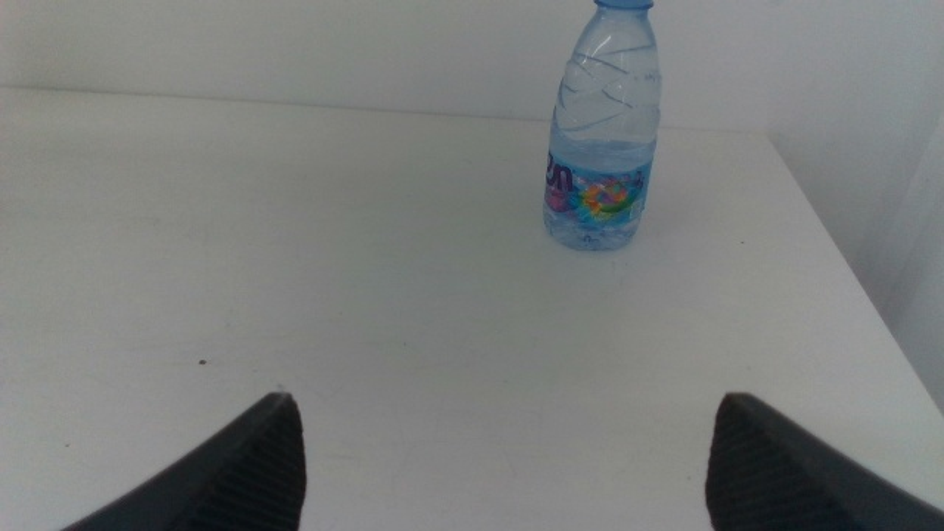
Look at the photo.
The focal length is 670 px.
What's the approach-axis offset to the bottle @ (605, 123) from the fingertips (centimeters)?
29.3
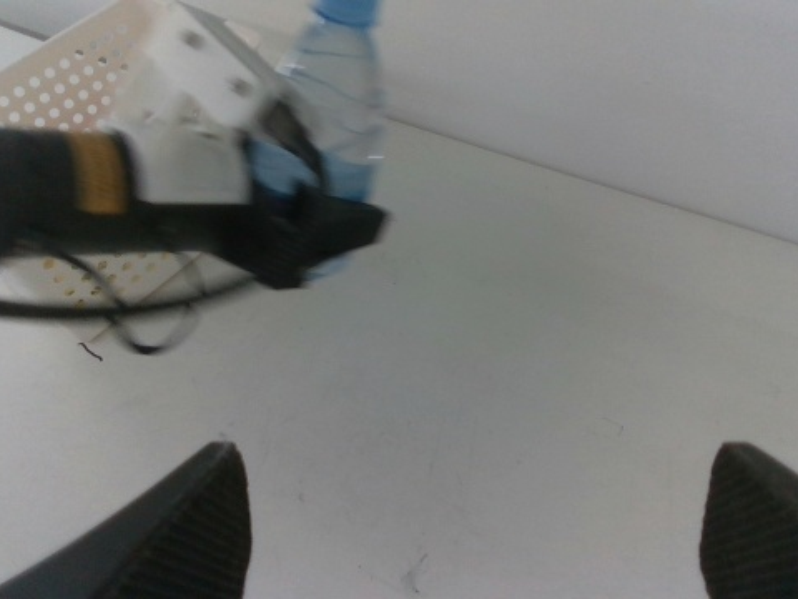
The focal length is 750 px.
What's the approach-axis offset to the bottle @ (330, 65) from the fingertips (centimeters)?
26.4
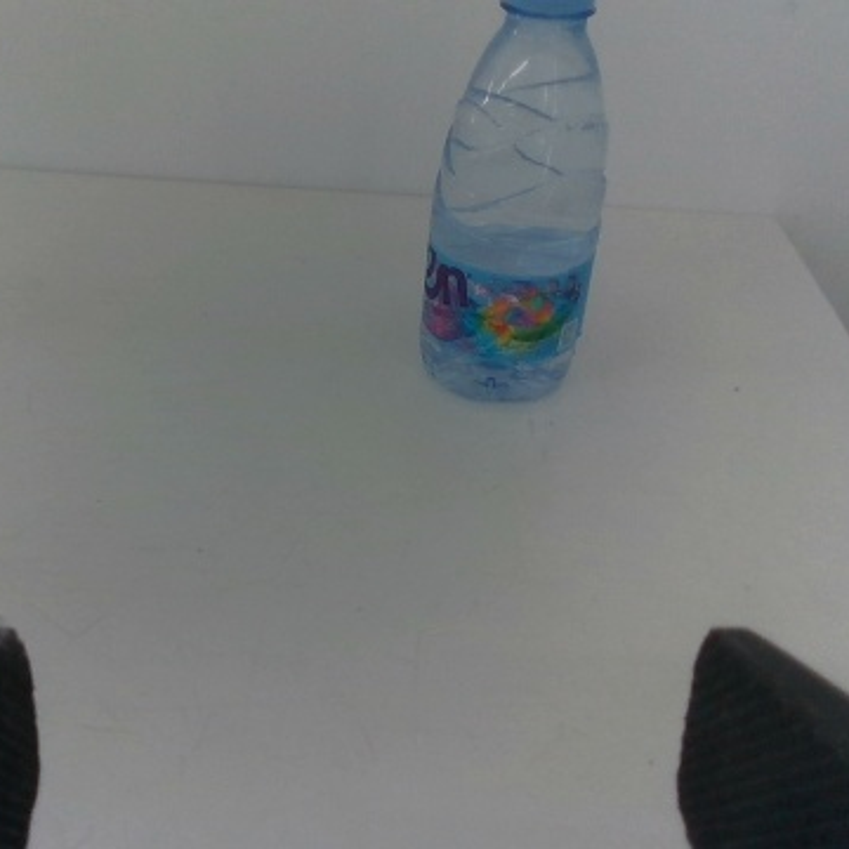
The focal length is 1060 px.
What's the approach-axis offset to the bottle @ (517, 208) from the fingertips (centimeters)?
29.4
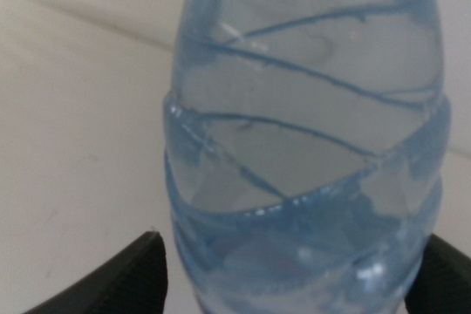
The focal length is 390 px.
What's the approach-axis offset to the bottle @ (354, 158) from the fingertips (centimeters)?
12.5
